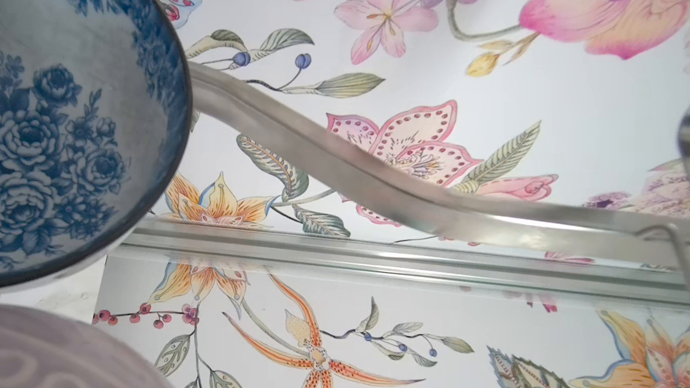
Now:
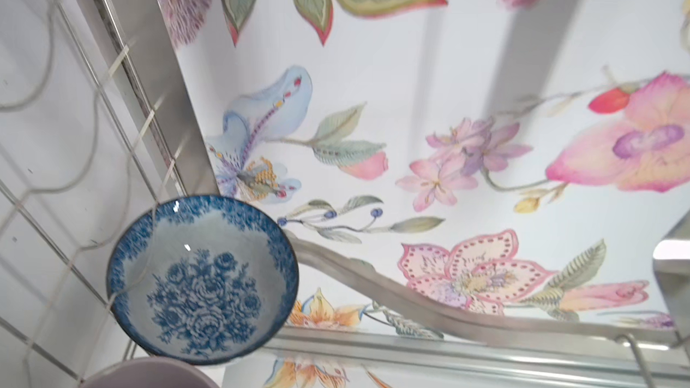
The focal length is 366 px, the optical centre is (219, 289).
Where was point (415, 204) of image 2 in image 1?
[354, 51]
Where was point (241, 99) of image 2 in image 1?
out of view
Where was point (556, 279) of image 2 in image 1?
[477, 169]
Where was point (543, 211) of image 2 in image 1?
[496, 75]
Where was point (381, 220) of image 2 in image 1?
[307, 74]
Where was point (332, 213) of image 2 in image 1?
[244, 56]
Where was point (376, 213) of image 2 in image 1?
[302, 61]
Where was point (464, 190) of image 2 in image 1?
[418, 32]
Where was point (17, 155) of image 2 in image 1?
out of view
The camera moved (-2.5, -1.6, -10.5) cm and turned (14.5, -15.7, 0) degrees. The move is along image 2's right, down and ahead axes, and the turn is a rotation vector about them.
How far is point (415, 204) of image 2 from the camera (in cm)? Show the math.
Match in image 1: (354, 51)
Lens distortion: small, but non-square pixels can throw off triangulation
Depth by eye: about 37.1 cm
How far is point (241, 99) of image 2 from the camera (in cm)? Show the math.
Match in image 1: out of view, so can't triangulate
Depth by eye: about 32.8 cm
